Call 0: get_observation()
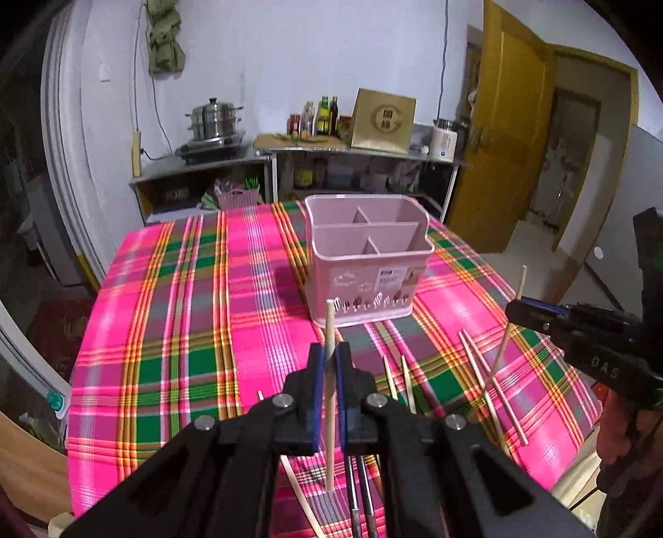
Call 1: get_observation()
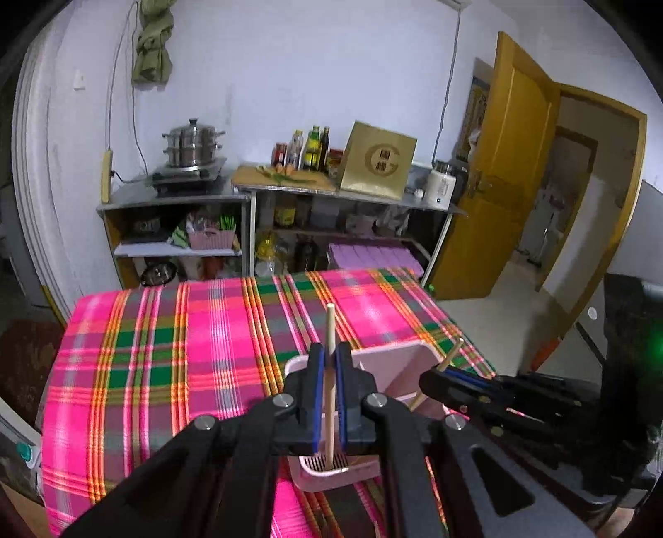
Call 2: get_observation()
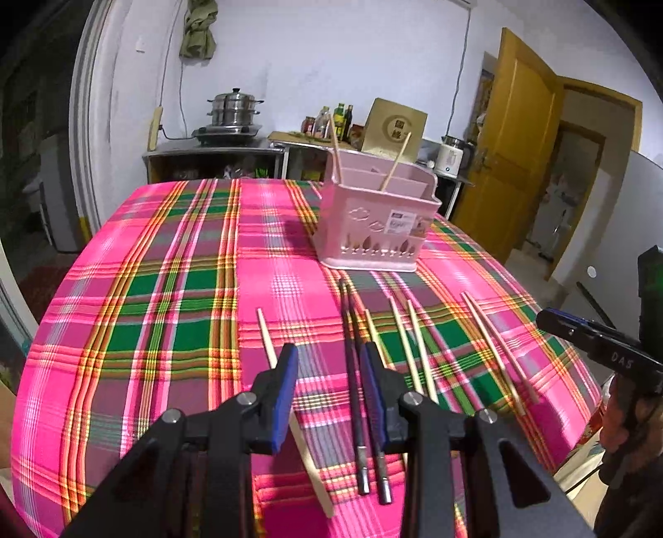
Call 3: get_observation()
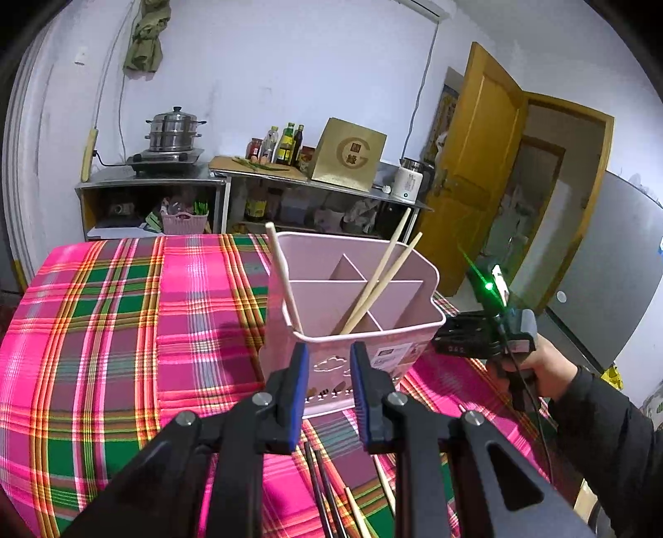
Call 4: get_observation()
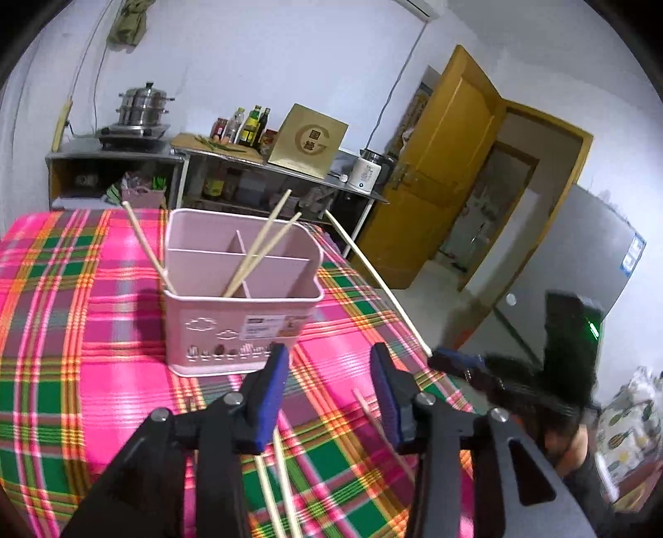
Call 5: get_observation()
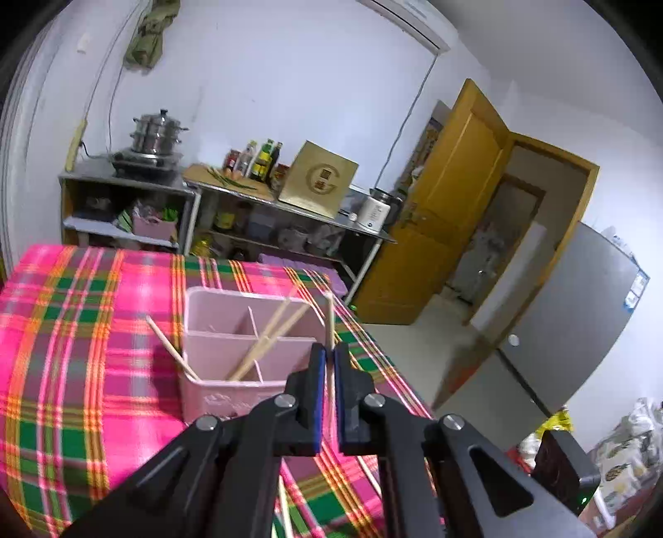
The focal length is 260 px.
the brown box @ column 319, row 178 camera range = 44 inches
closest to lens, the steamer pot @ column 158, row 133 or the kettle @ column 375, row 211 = the steamer pot
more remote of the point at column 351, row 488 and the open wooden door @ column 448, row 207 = the open wooden door @ column 448, row 207
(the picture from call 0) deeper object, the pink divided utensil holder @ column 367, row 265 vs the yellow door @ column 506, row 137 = the yellow door
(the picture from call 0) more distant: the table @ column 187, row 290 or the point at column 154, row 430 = the table @ column 187, row 290
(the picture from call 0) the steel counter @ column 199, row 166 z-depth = 38 inches
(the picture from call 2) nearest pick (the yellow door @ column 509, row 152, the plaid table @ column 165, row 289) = the plaid table
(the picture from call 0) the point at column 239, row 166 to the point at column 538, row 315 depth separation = 38 inches
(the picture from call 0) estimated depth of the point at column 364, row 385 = 3 inches
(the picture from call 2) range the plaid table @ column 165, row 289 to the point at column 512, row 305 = 20 inches
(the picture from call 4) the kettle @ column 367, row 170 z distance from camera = 49 inches
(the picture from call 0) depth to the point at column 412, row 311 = 14 inches
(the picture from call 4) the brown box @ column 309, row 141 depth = 41 inches
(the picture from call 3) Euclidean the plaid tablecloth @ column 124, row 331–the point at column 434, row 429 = 12 inches
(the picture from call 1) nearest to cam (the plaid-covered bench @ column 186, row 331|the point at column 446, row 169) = the plaid-covered bench @ column 186, row 331
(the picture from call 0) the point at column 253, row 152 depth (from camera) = 42 inches
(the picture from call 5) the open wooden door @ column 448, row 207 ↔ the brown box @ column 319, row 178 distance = 39 inches
